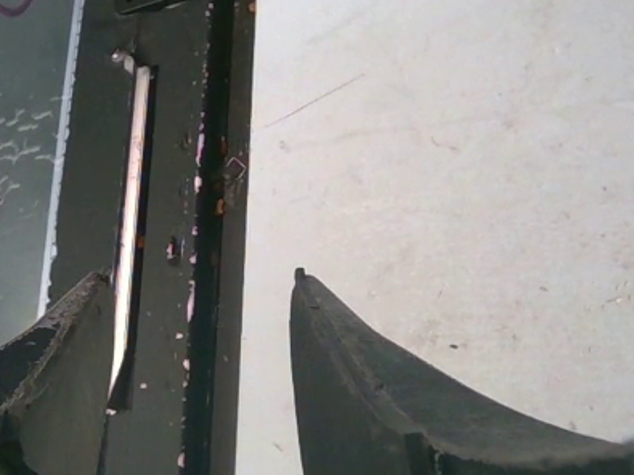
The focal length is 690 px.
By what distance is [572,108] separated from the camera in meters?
0.349

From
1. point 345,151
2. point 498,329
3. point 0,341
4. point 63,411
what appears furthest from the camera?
point 0,341

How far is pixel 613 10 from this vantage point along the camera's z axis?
1.151ft

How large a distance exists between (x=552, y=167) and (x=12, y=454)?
31.9 cm

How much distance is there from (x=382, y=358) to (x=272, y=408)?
29.0 centimetres

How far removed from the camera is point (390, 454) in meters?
0.072

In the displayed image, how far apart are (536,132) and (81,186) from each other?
0.294 meters

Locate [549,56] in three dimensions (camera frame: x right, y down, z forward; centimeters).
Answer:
(11.3, -8.9, 35.9)

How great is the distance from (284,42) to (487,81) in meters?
0.127

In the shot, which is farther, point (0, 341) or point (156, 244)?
point (0, 341)

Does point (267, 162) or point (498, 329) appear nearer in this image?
point (498, 329)

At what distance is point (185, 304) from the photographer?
16.26 inches

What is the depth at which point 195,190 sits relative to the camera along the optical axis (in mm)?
428

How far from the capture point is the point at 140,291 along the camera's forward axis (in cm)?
43.2

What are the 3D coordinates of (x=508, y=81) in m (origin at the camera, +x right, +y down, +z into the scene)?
(0.094, -0.079, 0.365)

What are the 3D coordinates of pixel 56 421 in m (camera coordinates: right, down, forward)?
(-0.033, 0.023, 0.084)

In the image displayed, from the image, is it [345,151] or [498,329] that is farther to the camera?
[345,151]

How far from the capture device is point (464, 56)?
0.376 metres

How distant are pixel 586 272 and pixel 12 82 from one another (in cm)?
43.7

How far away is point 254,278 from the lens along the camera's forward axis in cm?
39.9

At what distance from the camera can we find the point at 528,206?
34.7 centimetres

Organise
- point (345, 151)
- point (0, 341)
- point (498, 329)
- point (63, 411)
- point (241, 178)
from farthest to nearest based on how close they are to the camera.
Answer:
point (0, 341), point (241, 178), point (345, 151), point (498, 329), point (63, 411)

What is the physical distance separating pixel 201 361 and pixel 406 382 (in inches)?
12.97
